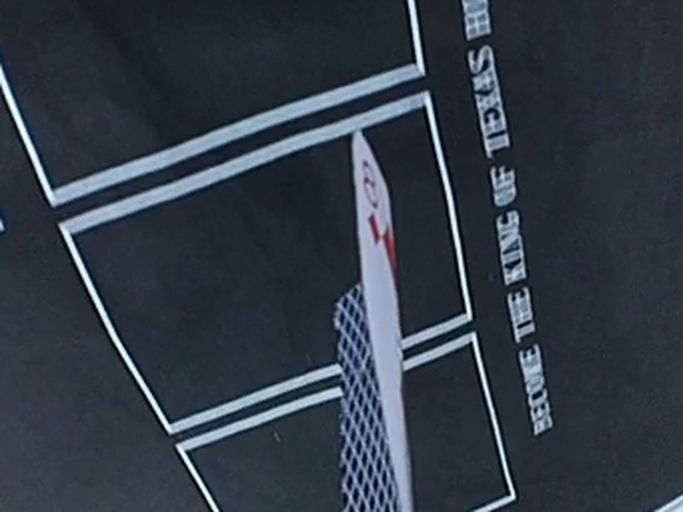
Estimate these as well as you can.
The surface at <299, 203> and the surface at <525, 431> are 12.6 centimeters apart.
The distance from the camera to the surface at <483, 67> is 16.7 centimeters.
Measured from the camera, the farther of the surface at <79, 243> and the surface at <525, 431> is the surface at <525, 431>.
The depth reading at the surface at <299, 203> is 16.9 centimeters.
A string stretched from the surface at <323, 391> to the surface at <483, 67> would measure 10.2 centimeters.
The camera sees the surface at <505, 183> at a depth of 18.6 centimeters.
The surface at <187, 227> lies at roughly 16.2 centimeters from the camera.
